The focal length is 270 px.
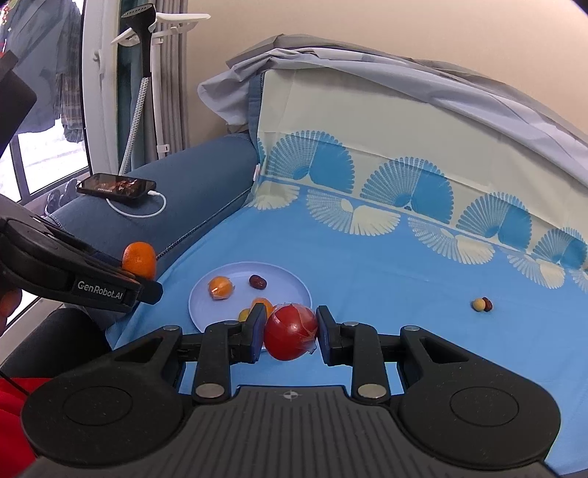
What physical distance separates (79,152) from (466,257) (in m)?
2.64

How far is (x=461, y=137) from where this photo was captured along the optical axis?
612 mm

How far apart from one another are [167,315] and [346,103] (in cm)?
68.6

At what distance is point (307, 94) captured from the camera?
71.3cm

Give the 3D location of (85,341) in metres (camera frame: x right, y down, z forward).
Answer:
(-0.308, 0.142, 0.304)

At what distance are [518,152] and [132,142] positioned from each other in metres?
1.19

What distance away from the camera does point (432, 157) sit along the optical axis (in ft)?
2.18

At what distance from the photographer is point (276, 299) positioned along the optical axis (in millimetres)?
465

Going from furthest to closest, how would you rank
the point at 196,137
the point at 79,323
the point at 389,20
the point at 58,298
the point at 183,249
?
the point at 196,137 → the point at 389,20 → the point at 183,249 → the point at 79,323 → the point at 58,298

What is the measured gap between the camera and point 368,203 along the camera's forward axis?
77.0 centimetres

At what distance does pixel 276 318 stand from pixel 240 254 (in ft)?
1.50

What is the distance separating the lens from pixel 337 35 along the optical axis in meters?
0.71

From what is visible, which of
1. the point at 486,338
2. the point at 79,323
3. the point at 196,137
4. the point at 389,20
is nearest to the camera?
the point at 79,323

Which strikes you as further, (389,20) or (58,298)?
(389,20)

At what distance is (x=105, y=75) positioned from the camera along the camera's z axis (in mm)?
765

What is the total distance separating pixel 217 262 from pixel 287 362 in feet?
0.86

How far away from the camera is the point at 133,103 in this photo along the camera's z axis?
2.506 feet

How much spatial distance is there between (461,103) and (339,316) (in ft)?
2.12

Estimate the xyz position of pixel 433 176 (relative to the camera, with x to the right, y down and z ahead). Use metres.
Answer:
(0.395, -0.195, 0.680)

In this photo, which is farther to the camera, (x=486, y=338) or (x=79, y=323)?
(x=486, y=338)

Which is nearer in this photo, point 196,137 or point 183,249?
point 183,249

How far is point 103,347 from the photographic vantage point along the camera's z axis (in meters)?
0.32

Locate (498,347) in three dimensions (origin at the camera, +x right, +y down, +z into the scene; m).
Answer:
(0.377, 0.186, 0.373)
